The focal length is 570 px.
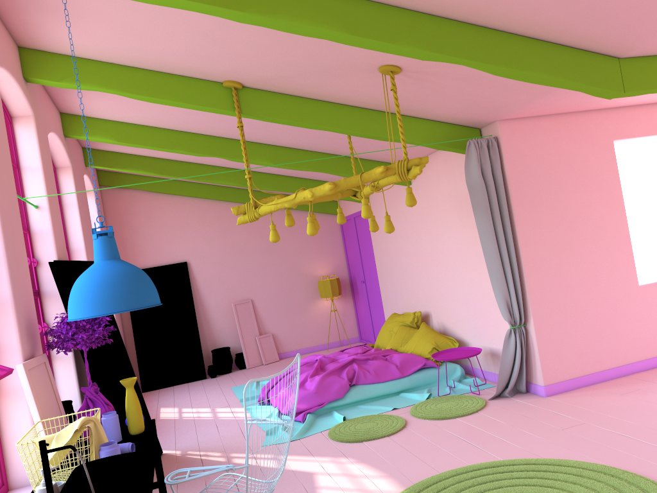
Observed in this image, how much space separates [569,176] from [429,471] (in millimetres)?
3539

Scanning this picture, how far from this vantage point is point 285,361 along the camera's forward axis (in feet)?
35.8

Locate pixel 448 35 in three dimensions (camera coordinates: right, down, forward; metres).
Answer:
(0.83, -1.51, 3.95)

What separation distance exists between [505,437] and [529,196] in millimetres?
2505

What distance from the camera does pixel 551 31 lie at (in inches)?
158

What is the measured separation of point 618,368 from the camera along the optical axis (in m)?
6.18

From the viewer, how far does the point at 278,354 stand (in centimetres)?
1124

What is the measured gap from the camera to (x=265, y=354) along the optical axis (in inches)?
432

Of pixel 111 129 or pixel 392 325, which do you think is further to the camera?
pixel 392 325

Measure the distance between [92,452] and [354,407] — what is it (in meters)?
4.02

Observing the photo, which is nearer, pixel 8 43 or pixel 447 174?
pixel 8 43

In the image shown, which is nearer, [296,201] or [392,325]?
[296,201]

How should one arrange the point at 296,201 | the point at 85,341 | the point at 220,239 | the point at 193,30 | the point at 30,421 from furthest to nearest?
the point at 220,239 > the point at 296,201 > the point at 193,30 > the point at 85,341 > the point at 30,421

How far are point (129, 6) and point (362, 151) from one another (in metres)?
4.00

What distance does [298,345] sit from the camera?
11.4 meters

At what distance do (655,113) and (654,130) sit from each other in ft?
0.67

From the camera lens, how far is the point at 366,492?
432cm

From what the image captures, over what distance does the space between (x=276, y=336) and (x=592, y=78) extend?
8184mm

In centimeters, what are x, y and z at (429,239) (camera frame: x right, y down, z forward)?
(141, -19, 794)

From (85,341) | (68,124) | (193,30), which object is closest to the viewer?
(85,341)

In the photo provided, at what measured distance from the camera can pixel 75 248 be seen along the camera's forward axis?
7.26m

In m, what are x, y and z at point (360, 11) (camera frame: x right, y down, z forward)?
(0.22, -1.61, 3.78)

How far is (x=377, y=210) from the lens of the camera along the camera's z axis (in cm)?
964
